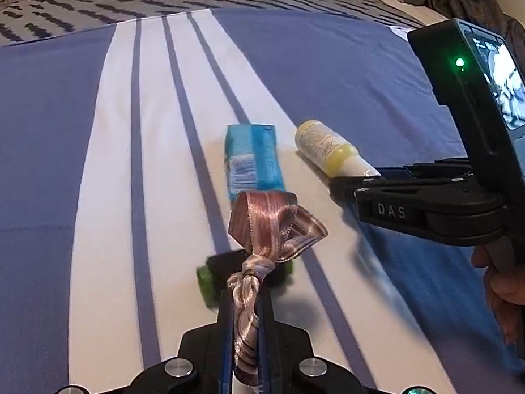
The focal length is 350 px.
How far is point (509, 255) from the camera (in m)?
0.126
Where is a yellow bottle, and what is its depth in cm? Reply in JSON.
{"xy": [319, 144], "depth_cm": 26.5}
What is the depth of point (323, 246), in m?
0.230
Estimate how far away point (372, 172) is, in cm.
24.0
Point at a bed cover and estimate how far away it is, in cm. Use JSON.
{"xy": [14, 229], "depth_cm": 22.0}
